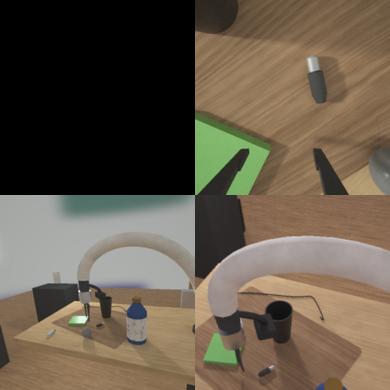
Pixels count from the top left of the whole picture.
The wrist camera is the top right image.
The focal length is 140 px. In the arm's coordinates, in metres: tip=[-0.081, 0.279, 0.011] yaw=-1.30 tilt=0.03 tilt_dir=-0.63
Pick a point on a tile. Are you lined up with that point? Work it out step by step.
Tile: at (205, 157)
Going straight down, the gripper lands at: (283, 131)
Offset right in the picture ~ -0.067 m
Offset up in the picture ~ -0.019 m
Picture right, in the arm's axes = (cos(yaw), sin(yaw)) = (cos(-1.30), sin(-1.30)) = (0.267, -0.964)
Picture up, in the arm's axes = (-sin(yaw), cos(yaw)) = (0.964, 0.267)
Move = offset right * picture right + offset up * picture up = -0.067 * (0.267, -0.964) + (-0.019) * (0.964, 0.267) = (-0.036, 0.060) m
New position = tip + move = (-0.081, 0.279) + (-0.036, 0.060) = (-0.117, 0.339) m
Distance to move = sqrt((-0.036)**2 + 0.060**2) = 0.070 m
Lined up (within 0.02 m)? 0.070 >= 0.02, so no
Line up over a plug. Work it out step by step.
Plug: at (316, 80)
Going straight down, the gripper lands at: (283, 131)
Offset right in the picture ~ 0.027 m
Offset up in the picture ~ 0.050 m
Picture right, in the arm's axes = (cos(yaw), sin(yaw)) = (cos(-1.30), sin(-1.30)) = (0.267, -0.964)
Picture up, in the arm's axes = (-sin(yaw), cos(yaw)) = (0.964, 0.267)
Move = offset right * picture right + offset up * picture up = 0.027 * (0.267, -0.964) + 0.050 * (0.964, 0.267) = (0.055, -0.013) m
New position = tip + move = (-0.081, 0.279) + (0.055, -0.013) = (-0.026, 0.266) m
Distance to move = sqrt(0.055**2 + (-0.013)**2) = 0.057 m
Lined up before moving (within 0.02 m)? 0.057 >= 0.02, so no
